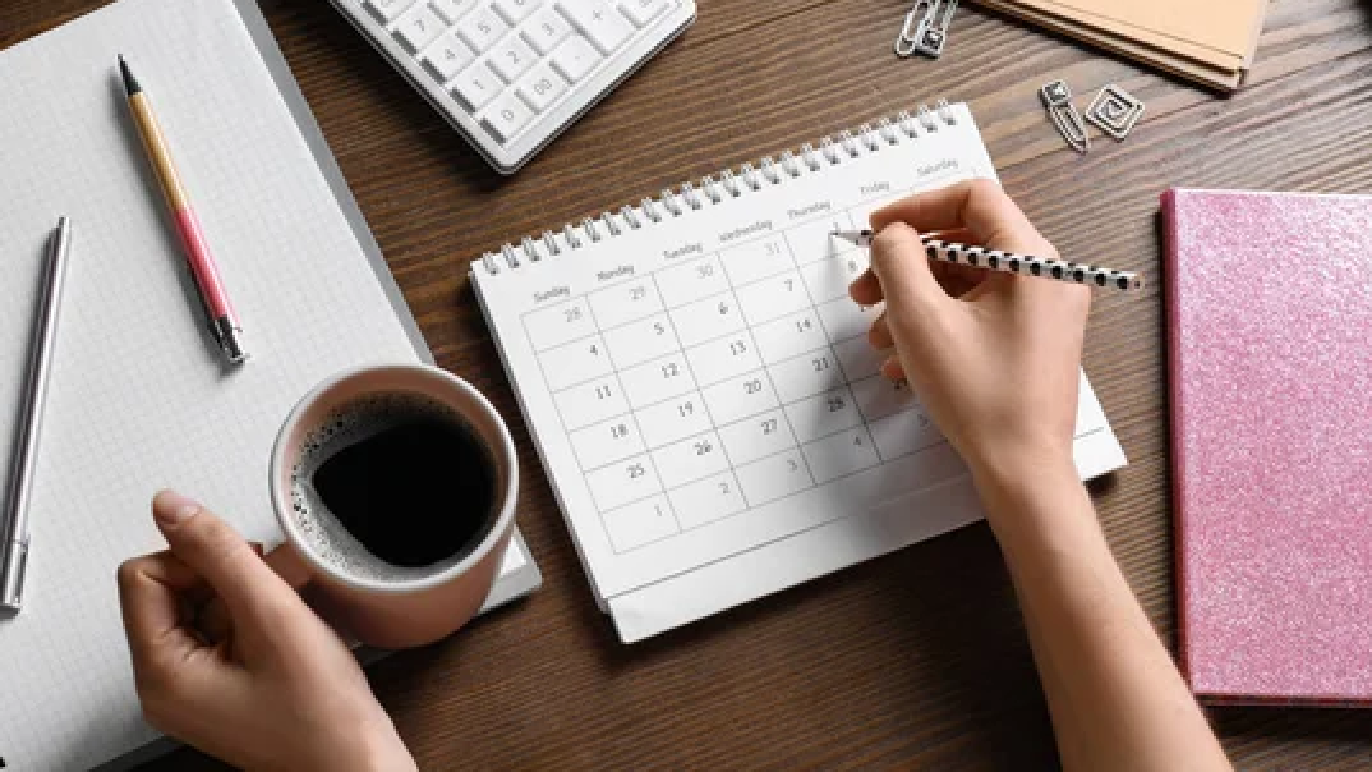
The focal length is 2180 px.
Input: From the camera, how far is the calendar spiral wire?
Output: It's about 891 mm away.
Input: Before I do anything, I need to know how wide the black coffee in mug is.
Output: 71 mm
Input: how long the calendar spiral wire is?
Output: 202 mm, roughly.
